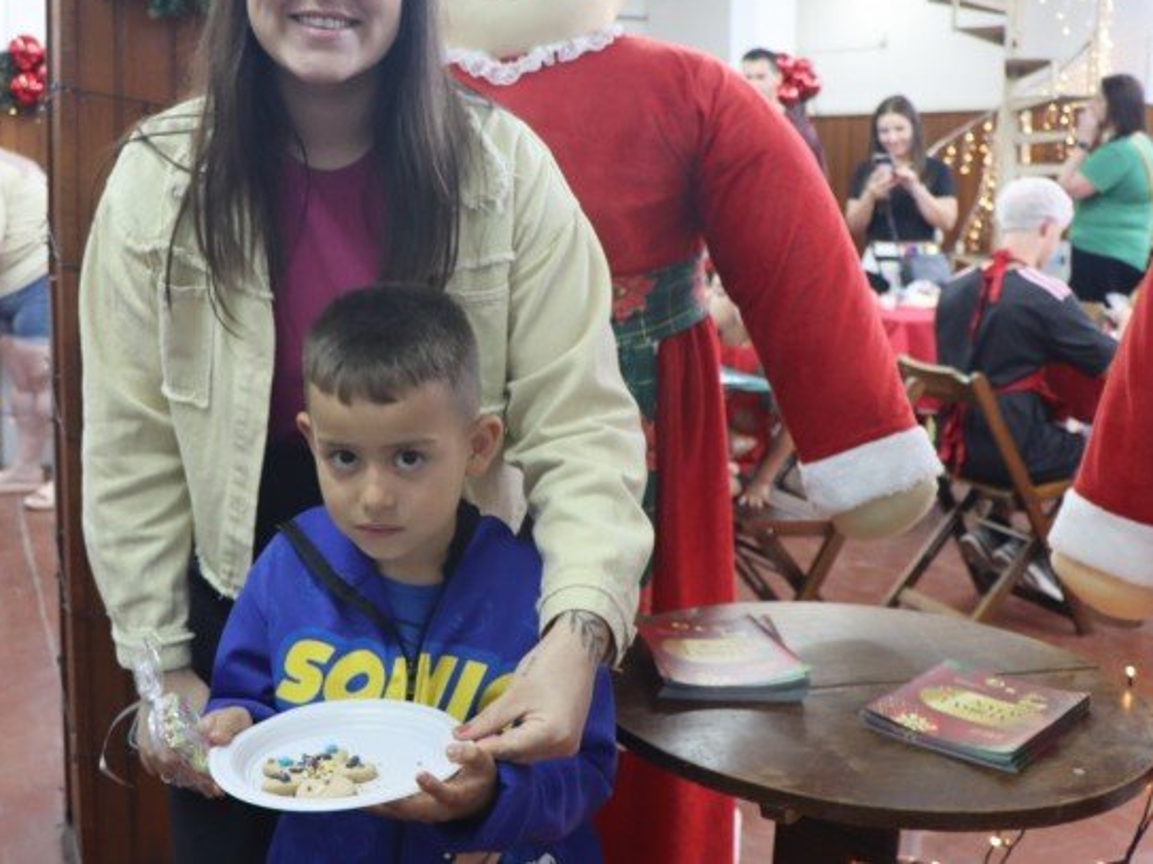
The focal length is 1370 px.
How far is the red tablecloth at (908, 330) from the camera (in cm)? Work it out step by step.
Endpoints: (914, 306), (914, 359)
Physical span ≈ 19.3 cm
Apparent span = 359 - 306 = 53 px
Depth = focal length · physical span / apparent span = 1370 · 19.3 / 53 = 498.9 cm
